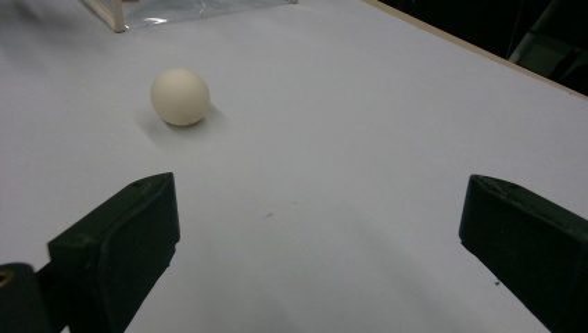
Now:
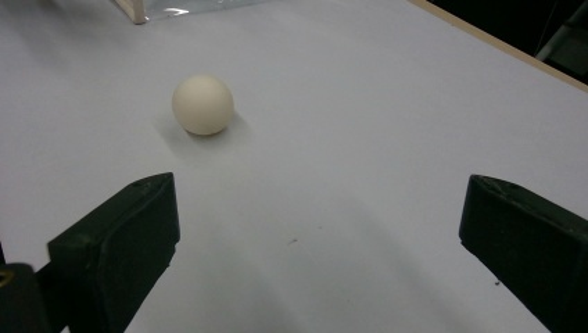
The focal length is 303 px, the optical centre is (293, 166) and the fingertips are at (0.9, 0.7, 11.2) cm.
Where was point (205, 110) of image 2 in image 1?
[182, 100]
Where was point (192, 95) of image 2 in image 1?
[169, 87]
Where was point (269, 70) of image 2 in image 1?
[246, 69]
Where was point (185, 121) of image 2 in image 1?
[163, 112]
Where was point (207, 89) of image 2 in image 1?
[184, 82]
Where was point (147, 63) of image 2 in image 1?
[127, 65]
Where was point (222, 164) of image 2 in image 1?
[201, 151]
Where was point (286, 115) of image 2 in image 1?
[262, 108]
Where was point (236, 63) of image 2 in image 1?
[214, 64]
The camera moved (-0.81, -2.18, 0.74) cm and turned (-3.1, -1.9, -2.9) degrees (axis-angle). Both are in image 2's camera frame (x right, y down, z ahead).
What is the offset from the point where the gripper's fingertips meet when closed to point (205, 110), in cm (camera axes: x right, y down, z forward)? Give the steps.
Same point in image 1: (182, 100)
Lens distortion: small
Without the rotation = (182, 100) rotated by (3.1, 1.9, 2.9) degrees = (196, 78)
Shift in y = 78 - 110 = -32 px
Pixels from centre = 78 - 166 = -88 px
Depth = (focal length * move down - pixels from centre * move ahead) / shift = (303 * (-2.18) - (-88) * 0.74) / (-32) = (-660.54 - (-65.12)) / (-32) = -595.42 / (-32) = 18.6 cm
Right of the camera = (x - centre x) * depth / focal length = (205 - 293) * 18.6 / 303 = -5.4 cm
Down from the camera = (y - centre y) * depth / focal length = (110 - 166) * 18.6 / 303 = -3.4 cm
Offset = (right, down, depth) - fingertips = (-5.4, -3.4, 18.6) - (0.9, 0.7, 11.2) = (-6.3, -4.1, 7.4) cm
Would closing now pinch that exact spot? no
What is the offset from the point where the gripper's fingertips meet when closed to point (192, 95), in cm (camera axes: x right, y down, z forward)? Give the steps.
Same point in image 1: (169, 87)
Lens distortion: small
Without the rotation = (169, 87) rotated by (3.1, 1.9, 2.9) degrees = (183, 64)
Shift in y = 64 - 95 = -31 px
Pixels from centre = 64 - 166 = -102 px
Depth = (focal length * move down - pixels from centre * move ahead) / shift = (303 * (-2.18) - (-102) * 0.74) / (-31) = (-660.54 - (-75.48)) / (-31) = -585.06 / (-31) = 18.9 cm
Right of the camera = (x - centre x) * depth / focal length = (192 - 293) * 18.9 / 303 = -6.3 cm
Down from the camera = (y - centre y) * depth / focal length = (95 - 166) * 18.9 / 303 = -4.4 cm
Offset = (right, down, depth) - fingertips = (-6.3, -4.4, 18.9) - (0.9, 0.7, 11.2) = (-7.2, -5.1, 7.7) cm
Would closing now pinch that exact spot? no
